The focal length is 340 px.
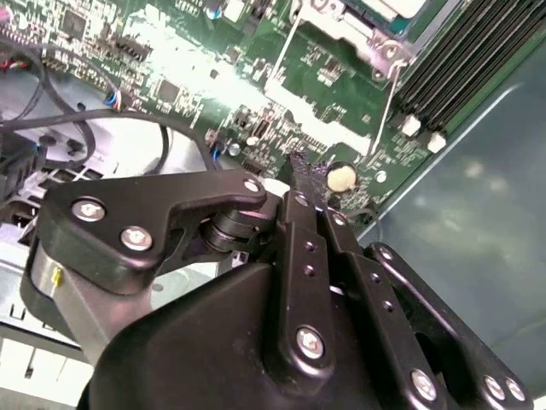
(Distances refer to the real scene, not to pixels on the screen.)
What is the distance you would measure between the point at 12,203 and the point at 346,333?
0.204 metres

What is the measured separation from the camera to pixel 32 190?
0.203 metres

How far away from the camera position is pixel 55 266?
69 mm

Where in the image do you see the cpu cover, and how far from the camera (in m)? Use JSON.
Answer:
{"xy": [337, 29], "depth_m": 0.176}

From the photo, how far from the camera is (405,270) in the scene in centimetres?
11.5

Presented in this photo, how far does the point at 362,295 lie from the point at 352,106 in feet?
0.479

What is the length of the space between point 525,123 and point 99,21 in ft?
0.754

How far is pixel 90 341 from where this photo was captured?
64 millimetres

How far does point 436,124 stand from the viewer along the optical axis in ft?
0.656

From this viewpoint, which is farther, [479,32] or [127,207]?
[479,32]

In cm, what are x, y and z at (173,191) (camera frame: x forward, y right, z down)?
(9.1, -2.6, -0.3)

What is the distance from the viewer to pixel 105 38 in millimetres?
186

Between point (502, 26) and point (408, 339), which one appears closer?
point (408, 339)

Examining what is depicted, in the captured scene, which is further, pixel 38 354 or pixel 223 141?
pixel 38 354

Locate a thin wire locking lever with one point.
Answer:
(392,95)

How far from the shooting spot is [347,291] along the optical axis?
0.094 metres

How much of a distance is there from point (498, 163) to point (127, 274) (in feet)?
0.605

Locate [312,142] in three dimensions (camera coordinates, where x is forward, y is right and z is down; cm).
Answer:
(21.9, 2.7, -3.9)

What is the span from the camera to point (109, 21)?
0.182 m
